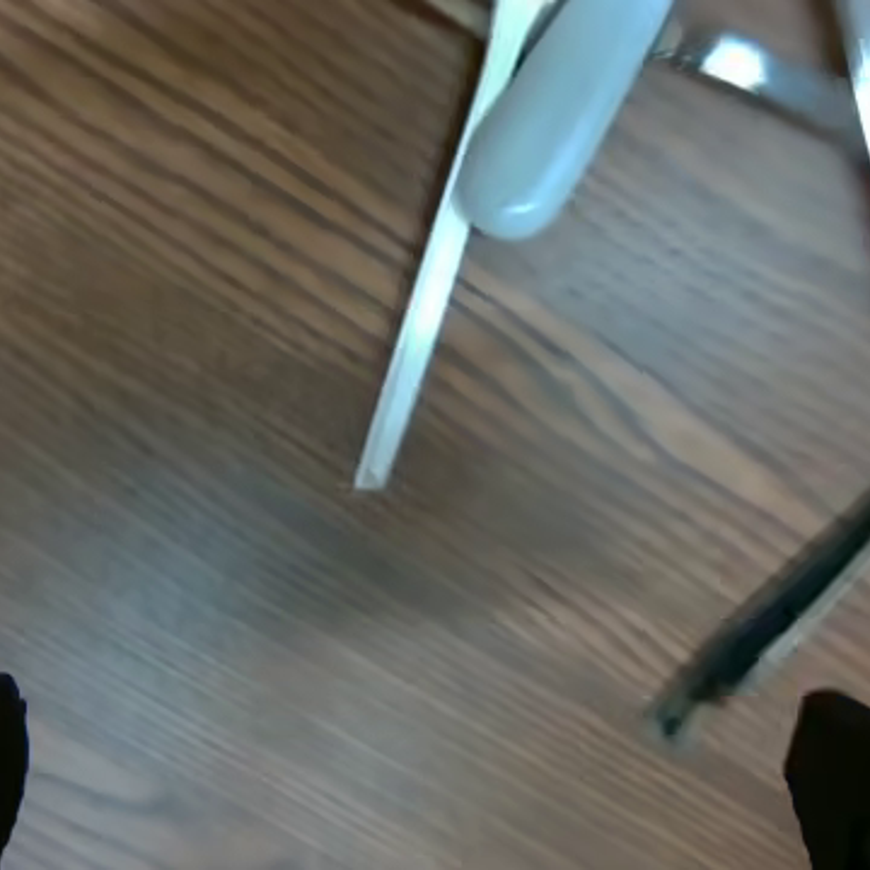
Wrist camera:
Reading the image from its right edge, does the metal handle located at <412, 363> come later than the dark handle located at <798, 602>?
yes
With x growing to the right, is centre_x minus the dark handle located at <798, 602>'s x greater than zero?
no
